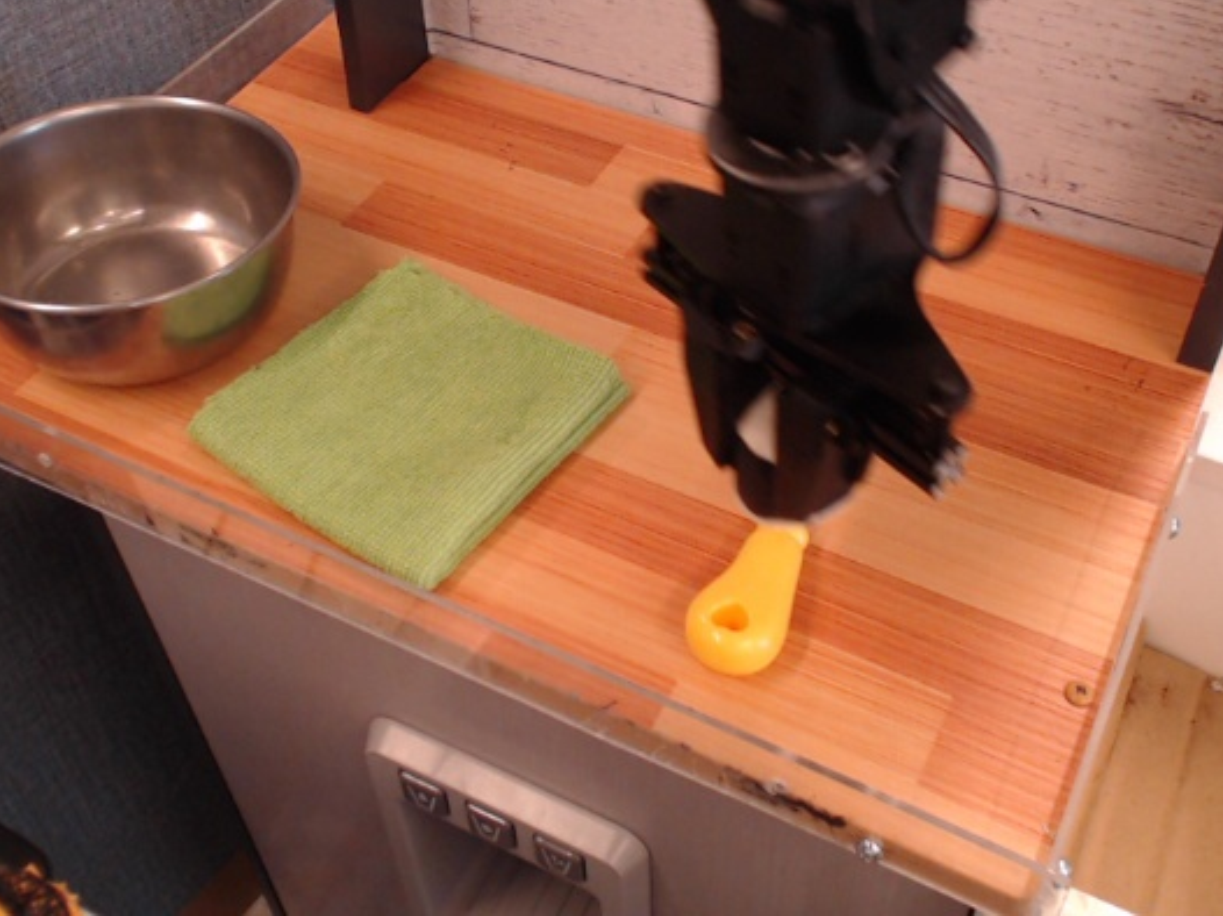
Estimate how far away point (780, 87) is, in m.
0.280
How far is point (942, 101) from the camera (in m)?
0.309
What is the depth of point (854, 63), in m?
0.278
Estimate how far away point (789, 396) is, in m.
0.328
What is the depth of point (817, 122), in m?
0.279
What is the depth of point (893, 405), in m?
0.324
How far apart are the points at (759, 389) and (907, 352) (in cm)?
6.6
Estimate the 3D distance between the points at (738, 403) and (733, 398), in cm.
0.3
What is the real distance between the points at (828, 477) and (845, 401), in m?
0.025
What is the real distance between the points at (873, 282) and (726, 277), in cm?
3.4
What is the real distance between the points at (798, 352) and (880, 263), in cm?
3.0
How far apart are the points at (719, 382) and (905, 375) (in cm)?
6.3
